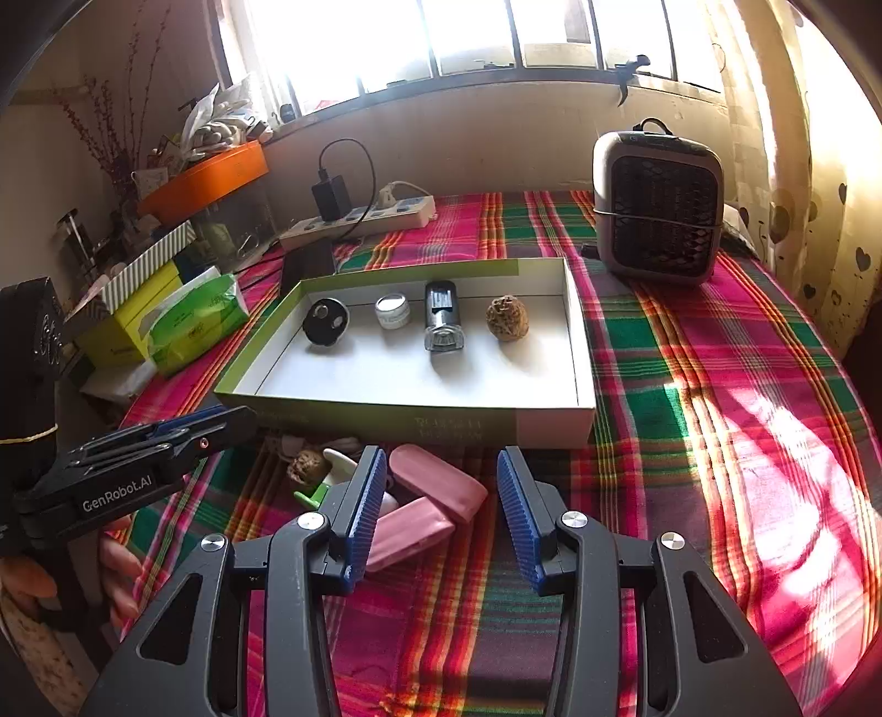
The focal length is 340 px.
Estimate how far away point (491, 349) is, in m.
0.233
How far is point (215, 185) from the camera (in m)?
0.416
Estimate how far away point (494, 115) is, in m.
0.438
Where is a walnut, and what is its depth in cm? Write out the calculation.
Pixel: (506, 312)
Edges: (501, 297), (512, 340)
Apparent size = √((512 − 501)² + (340 − 297)²) = 44 px
Physical size ≈ 3.0 cm
Depth = focal length × physical size / apparent size = 340 × 3.0 / 44 = 23.2 cm
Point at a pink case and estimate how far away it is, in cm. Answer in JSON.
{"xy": [420, 471], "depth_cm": 15.1}
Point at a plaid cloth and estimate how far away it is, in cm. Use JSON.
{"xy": [675, 442], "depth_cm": 15.4}
